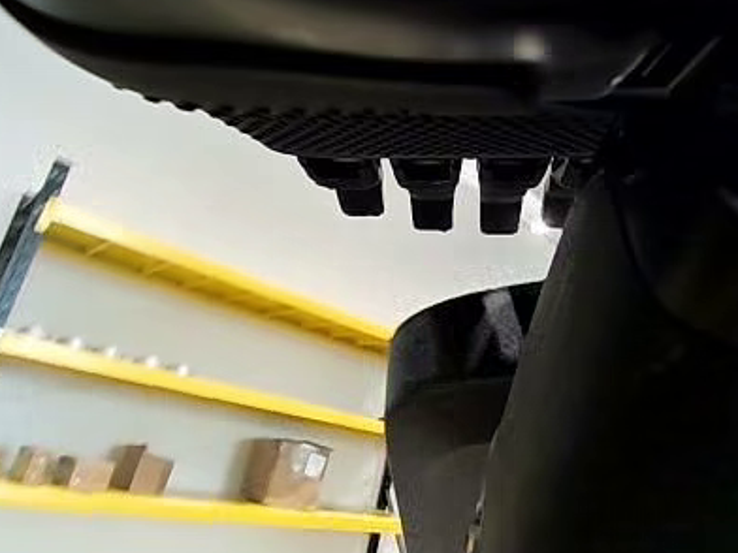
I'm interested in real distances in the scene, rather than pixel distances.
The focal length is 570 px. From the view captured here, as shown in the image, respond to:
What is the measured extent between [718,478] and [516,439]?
0.115 ft

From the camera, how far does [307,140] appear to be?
0.09 m

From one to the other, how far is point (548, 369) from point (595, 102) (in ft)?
0.13

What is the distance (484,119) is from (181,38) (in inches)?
1.45

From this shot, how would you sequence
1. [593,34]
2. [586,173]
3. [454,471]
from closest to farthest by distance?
[593,34], [586,173], [454,471]

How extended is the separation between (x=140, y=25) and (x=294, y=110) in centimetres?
1.9

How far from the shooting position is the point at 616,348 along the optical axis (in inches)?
2.51

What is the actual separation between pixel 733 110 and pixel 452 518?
183 millimetres

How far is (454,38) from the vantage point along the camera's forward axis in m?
0.06

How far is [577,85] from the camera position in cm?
6.2

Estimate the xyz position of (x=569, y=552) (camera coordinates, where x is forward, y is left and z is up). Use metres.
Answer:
(0.079, -0.028, -0.039)

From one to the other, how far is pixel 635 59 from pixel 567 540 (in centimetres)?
6.5

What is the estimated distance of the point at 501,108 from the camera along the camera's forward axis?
0.227 ft

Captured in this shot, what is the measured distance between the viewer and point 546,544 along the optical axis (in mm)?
82

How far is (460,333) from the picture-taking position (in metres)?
0.21

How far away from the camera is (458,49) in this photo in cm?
6.0

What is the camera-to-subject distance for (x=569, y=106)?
0.07 metres

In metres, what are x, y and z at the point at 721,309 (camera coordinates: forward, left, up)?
(0.053, -0.036, -0.003)

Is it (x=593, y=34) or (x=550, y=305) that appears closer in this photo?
(x=593, y=34)

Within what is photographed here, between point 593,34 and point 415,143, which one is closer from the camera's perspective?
point 593,34

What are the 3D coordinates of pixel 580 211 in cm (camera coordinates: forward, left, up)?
(7.2, -2.8, 0.9)

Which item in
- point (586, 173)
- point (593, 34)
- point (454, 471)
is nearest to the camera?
point (593, 34)
